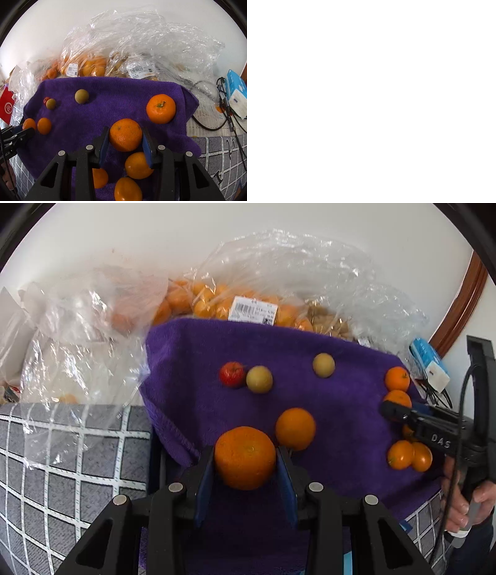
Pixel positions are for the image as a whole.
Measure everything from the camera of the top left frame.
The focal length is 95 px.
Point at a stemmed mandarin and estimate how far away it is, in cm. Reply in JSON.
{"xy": [161, 109], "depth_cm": 11.2}
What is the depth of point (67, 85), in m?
0.178
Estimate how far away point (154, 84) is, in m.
0.141
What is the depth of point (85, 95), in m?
0.162
